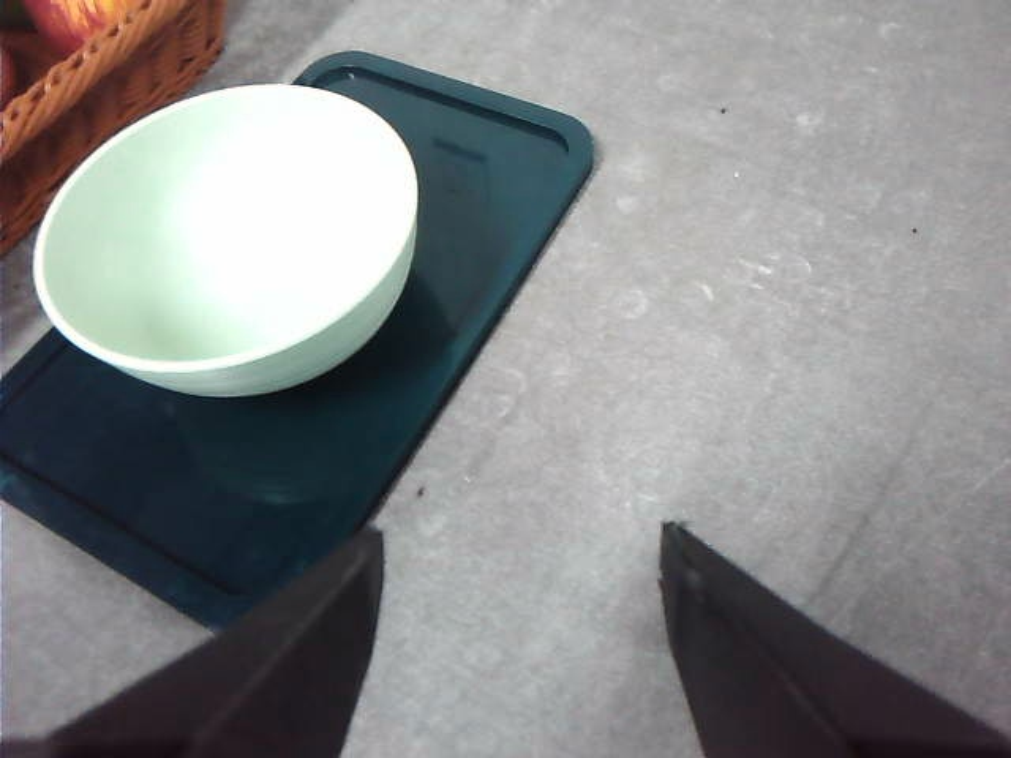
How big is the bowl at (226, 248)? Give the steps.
Actual span: about 12.8 cm
Edge pixels: (37, 240), (413, 240)
Span in the image = 413 - 37 = 376 px
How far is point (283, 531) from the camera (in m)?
0.252
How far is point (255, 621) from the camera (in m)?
0.091
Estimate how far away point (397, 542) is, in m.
0.253
